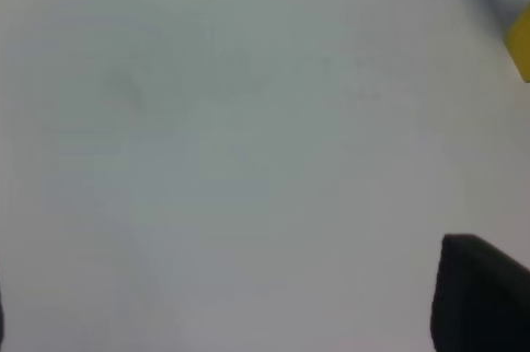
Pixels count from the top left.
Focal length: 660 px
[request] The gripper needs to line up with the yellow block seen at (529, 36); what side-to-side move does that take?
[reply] 20.8 cm to the right
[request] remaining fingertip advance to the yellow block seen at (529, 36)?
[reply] ~31.0 cm
